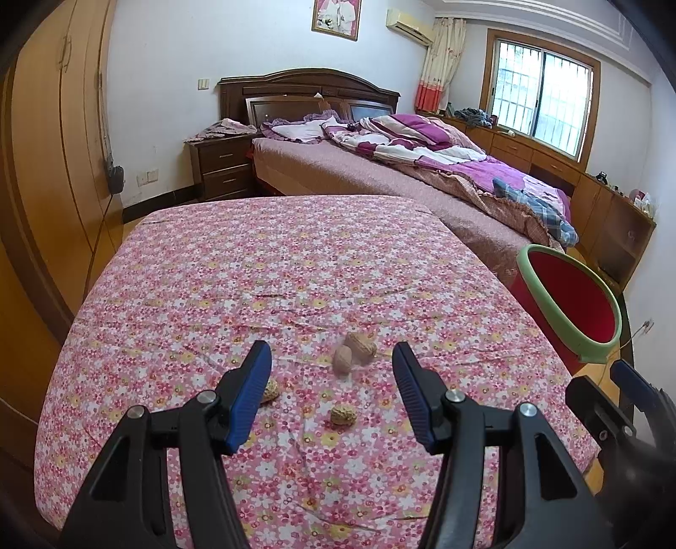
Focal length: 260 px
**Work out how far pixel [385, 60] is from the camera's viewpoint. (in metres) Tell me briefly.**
Relative to the camera, pixel [385, 60] sits at a depth of 2.154 m.

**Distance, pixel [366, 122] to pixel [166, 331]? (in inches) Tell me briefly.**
The real-world distance between pixel [366, 122] and pixel [166, 331] is approximately 79.2 in.

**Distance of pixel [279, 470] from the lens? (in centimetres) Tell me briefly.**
Pixel [279, 470] sits 13.3 cm from the camera.

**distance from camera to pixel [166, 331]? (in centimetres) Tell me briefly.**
Pixel [166, 331] sits 21.1 cm from the camera.

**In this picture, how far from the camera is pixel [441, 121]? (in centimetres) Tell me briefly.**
Relative to the camera, pixel [441, 121] sits at a depth of 154.8 cm.

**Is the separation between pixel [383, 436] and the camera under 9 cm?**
No.

